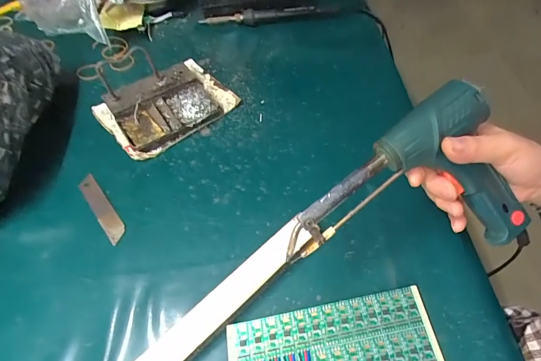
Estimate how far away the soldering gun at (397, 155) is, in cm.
28.0
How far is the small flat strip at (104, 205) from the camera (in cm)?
35.8
